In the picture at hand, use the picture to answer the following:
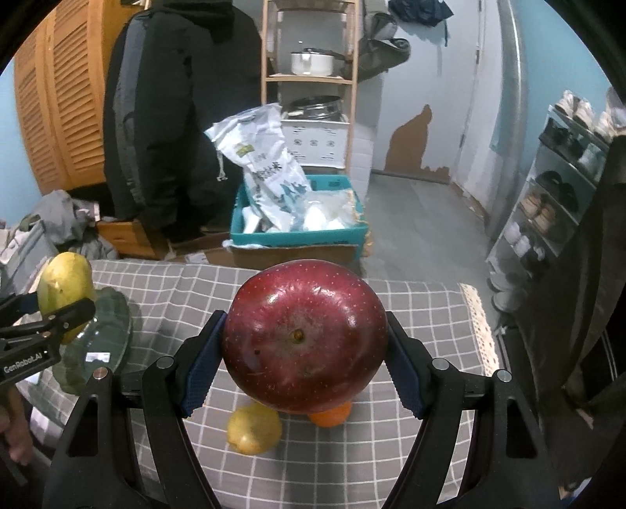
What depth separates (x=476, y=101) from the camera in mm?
1108

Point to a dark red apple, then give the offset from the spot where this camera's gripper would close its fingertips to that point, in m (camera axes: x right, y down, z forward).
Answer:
(305,337), offset (0.000, -0.007, -0.047)

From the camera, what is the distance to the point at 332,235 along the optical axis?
600 mm

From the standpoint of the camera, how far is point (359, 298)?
8.9 cm

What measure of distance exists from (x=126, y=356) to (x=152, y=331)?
7.1 cm

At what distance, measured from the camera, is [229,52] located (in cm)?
54.2

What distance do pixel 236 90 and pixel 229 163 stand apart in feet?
0.77

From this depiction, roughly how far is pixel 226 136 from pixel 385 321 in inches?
22.57

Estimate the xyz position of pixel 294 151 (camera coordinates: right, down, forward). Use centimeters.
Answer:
(-3.0, -33.8, 75.3)

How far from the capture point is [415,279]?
95.0 cm

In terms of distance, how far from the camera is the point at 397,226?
1207mm

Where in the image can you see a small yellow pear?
(254, 429)

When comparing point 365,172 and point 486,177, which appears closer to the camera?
point 365,172

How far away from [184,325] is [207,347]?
33.9 centimetres

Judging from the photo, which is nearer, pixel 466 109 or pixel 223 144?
pixel 223 144

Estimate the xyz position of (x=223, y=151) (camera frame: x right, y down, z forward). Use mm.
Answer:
(-193, -247, 528)

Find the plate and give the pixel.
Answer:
(102, 345)

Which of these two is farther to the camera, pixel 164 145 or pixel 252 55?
pixel 252 55

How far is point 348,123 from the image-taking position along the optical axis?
672mm

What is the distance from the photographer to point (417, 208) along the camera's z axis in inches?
53.16
